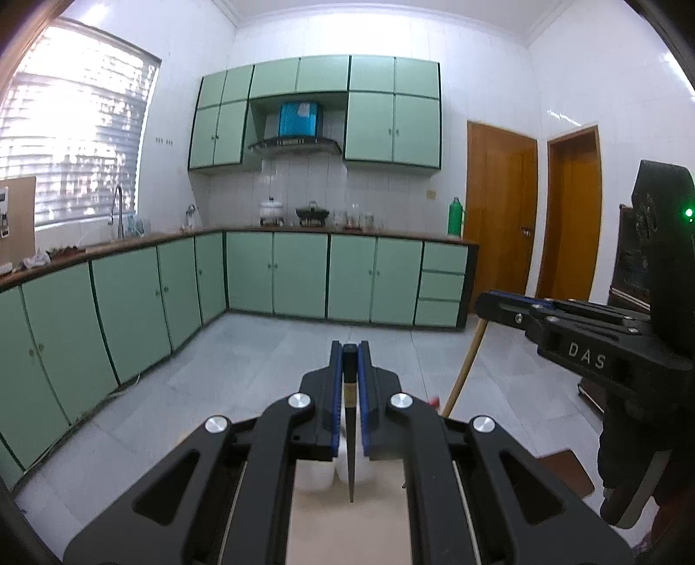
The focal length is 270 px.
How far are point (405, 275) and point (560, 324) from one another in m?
2.003

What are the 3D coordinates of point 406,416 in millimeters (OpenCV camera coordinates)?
(17, 39, 71)

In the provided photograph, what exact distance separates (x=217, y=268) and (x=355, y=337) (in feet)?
4.228

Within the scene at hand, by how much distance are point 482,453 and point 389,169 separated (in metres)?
2.427

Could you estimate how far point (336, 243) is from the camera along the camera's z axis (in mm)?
2052

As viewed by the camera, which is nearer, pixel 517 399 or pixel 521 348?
pixel 517 399

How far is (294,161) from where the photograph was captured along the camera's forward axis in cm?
242.5

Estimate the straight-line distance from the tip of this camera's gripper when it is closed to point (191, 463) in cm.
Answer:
9.1

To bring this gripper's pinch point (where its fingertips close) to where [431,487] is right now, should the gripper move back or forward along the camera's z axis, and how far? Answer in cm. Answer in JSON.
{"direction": "back", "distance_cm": 8.5}

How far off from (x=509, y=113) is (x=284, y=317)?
3.164 m

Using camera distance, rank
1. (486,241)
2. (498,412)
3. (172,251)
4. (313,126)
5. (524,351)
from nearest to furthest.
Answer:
1. (498,412)
2. (172,251)
3. (524,351)
4. (313,126)
5. (486,241)

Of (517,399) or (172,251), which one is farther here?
(172,251)

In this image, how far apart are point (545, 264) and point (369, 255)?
1956 mm

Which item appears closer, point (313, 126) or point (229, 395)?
point (229, 395)

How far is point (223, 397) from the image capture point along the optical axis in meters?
1.187

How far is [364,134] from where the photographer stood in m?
1.899

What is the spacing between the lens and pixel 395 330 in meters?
2.179

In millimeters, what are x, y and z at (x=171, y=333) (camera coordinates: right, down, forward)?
(-1160, 313, 1439)

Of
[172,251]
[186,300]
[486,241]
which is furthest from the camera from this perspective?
[486,241]

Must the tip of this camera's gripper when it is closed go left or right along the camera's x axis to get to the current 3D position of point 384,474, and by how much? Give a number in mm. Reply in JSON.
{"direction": "right", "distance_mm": 60}

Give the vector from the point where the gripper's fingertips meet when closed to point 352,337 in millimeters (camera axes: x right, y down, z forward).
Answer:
(23, 363, 1889)

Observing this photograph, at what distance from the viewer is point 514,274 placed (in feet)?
8.250

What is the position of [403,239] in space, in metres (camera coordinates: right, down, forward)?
(0.410, -0.349, 1.991)

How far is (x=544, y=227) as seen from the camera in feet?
7.350

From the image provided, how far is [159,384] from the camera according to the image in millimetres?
1150

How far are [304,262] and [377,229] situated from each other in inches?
26.30

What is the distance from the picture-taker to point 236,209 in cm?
258.6
